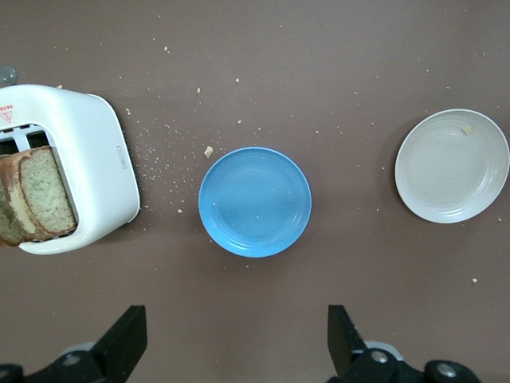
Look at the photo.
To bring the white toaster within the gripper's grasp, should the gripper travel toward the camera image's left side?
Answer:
Yes.
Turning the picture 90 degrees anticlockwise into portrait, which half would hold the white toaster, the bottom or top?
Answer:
Bottom.
